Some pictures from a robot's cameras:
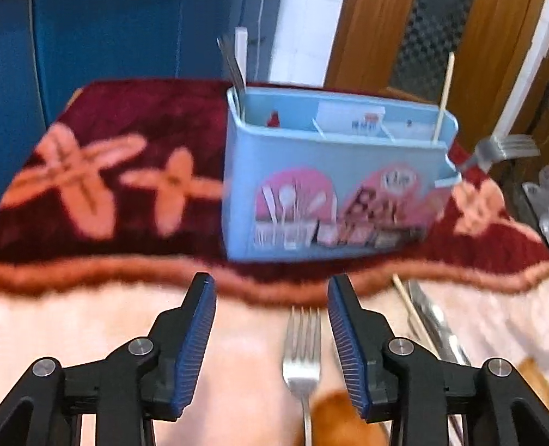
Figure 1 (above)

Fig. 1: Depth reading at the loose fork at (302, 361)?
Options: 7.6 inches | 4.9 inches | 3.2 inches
7.6 inches
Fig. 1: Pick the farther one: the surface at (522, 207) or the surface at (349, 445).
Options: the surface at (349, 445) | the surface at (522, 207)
the surface at (522, 207)
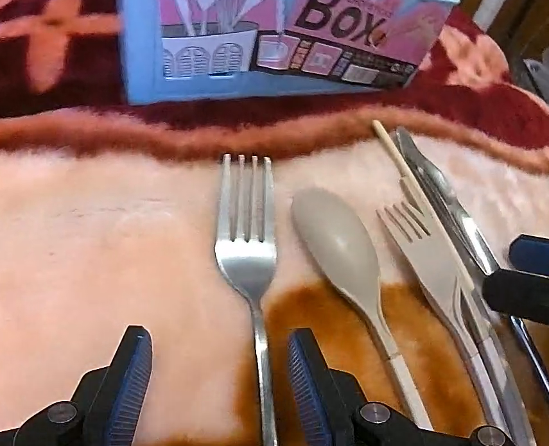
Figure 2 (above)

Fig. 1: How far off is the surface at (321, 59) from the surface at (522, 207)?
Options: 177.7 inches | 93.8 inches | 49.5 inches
49.5 inches
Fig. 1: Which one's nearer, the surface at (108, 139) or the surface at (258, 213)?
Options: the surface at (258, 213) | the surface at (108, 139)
the surface at (258, 213)
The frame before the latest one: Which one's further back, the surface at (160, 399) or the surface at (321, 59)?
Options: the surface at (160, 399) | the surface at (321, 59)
the surface at (321, 59)
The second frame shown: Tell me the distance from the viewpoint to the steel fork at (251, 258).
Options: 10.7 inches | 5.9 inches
5.9 inches
